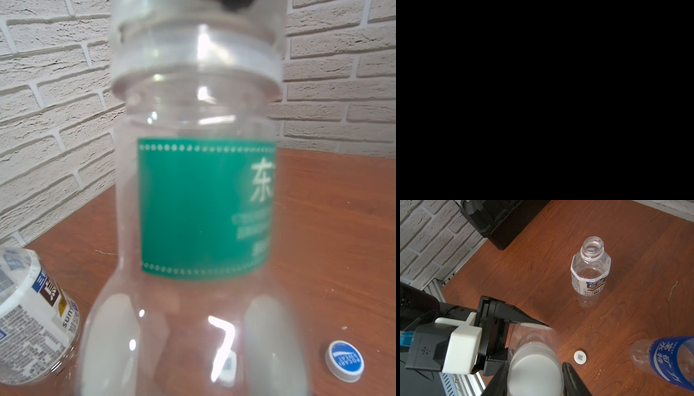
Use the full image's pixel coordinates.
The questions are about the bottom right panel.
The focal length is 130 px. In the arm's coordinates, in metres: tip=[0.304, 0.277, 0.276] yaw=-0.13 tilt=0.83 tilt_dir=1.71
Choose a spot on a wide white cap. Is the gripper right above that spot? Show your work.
Wide white cap: pixel (535, 382)
Spot straight below the gripper: (537, 372)
Gap right in the picture ≈ 0.003 m
Gap up in the picture ≈ -0.003 m
Picture right, in the arm's axes = (cos(yaw), sin(yaw)) = (cos(-0.13), sin(-0.13)) = (0.992, -0.130)
Picture up, in the arm's axes = (-sin(yaw), cos(yaw)) = (0.130, 0.992)
Move = gap right × picture right + gap up × picture up = 0.003 × (0.992, -0.130) + (-0.003) × (0.130, 0.992) = (0.003, -0.003) m
New position = tip + move = (0.304, 0.277) + (0.003, -0.003) = (0.307, 0.274) m
Distance to move = √(0.003² + (-0.003)²) = 0.004 m
Lined up (within 0.02 m)? 0.004 < 0.02, so yes
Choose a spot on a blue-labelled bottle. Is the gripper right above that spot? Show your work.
Blue-labelled bottle: pixel (684, 364)
Spot straight below the gripper: (537, 372)
Gap right in the picture ≈ 0.147 m
Gap up in the picture ≈ -0.001 m
Picture right, in the arm's axes = (cos(yaw), sin(yaw)) = (cos(-0.13), sin(-0.13)) = (0.992, -0.130)
Picture up, in the arm's axes = (-sin(yaw), cos(yaw)) = (0.130, 0.992)
Move = gap right × picture right + gap up × picture up = 0.147 × (0.992, -0.130) + (-0.001) × (0.130, 0.992) = (0.146, -0.020) m
New position = tip + move = (0.304, 0.277) + (0.146, -0.020) = (0.450, 0.257) m
Distance to move = √(0.146² + (-0.020)²) = 0.147 m
Lined up (within 0.02 m)? 0.147 ≥ 0.02, so no
